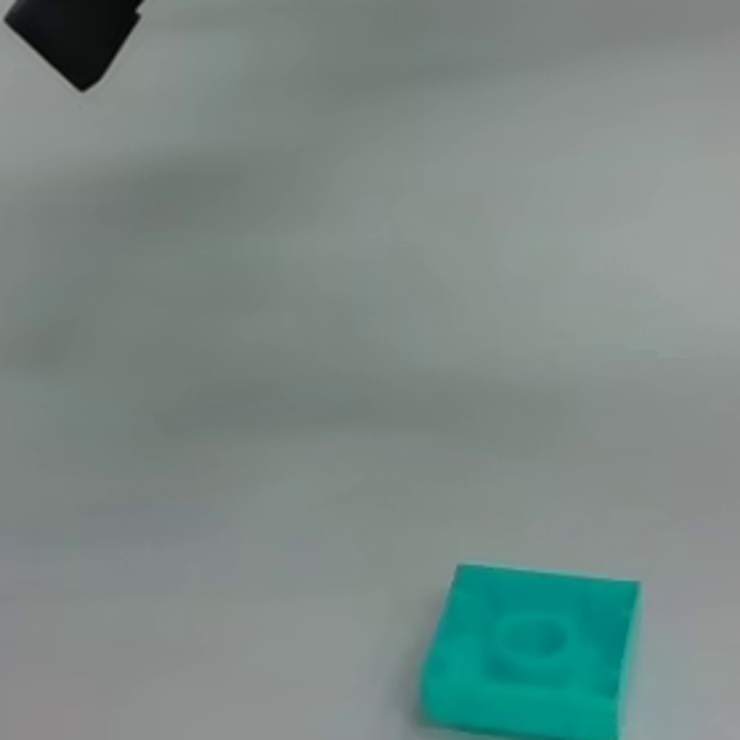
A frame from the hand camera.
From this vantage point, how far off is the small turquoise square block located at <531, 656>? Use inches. Around 10.4 in
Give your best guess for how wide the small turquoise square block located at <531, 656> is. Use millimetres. Around 31 mm
